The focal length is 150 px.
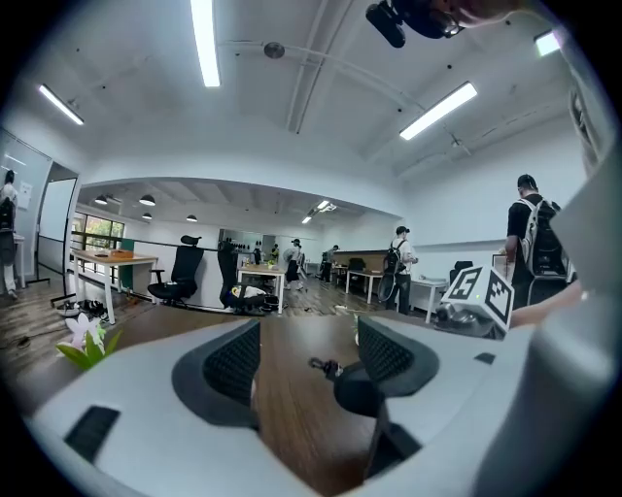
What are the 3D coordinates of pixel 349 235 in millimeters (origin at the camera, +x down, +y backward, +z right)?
(-464, -5318, 1476)

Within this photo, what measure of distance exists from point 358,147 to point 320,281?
4766 millimetres

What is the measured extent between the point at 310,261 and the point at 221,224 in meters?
3.465

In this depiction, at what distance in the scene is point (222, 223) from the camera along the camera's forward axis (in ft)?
15.393

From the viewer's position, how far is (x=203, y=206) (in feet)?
14.891

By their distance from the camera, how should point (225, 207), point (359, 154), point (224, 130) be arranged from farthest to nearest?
point (225, 207) > point (359, 154) > point (224, 130)

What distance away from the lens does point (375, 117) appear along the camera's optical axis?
6.268ft

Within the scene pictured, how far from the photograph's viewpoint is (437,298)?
7.207ft

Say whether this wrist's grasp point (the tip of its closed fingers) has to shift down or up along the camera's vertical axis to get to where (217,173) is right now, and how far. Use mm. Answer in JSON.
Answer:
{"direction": "up", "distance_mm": 1319}

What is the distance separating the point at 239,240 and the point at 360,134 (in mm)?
4791

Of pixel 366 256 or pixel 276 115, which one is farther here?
pixel 366 256

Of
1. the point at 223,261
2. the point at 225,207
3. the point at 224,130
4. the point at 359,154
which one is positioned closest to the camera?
the point at 223,261

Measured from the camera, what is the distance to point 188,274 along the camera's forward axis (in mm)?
1679

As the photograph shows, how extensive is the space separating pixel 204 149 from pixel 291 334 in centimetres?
316.6

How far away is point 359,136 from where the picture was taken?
2445mm

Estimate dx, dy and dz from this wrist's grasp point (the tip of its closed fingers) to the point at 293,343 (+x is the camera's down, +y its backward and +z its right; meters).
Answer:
(0.250, -0.307, -0.060)

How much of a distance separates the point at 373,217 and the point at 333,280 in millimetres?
2943

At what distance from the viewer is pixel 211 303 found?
76.58 inches

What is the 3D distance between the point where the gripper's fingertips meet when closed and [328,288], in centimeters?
522.7

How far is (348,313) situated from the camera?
269.0 cm

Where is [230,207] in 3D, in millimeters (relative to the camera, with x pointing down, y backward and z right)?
(-1454, -4773, -2805)

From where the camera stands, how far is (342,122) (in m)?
2.189

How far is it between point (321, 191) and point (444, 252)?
2722mm

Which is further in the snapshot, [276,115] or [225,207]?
[225,207]

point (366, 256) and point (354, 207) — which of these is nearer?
point (354, 207)

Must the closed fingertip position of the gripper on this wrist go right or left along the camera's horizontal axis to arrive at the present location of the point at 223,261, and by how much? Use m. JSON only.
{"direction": "left", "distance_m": 1.086}

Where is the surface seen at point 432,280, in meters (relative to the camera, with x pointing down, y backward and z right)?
(0.623, -2.309, 2.379)
